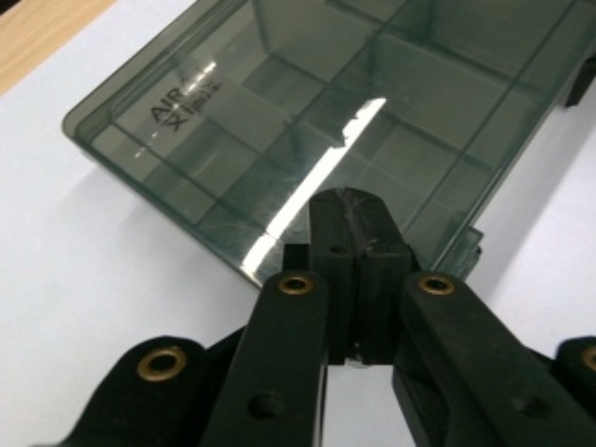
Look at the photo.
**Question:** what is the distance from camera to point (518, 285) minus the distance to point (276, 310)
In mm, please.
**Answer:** 77mm

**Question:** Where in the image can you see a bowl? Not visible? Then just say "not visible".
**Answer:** not visible

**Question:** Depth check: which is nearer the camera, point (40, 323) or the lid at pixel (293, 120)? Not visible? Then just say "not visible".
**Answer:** The lid at pixel (293, 120)

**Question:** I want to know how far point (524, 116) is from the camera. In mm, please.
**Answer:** 126mm

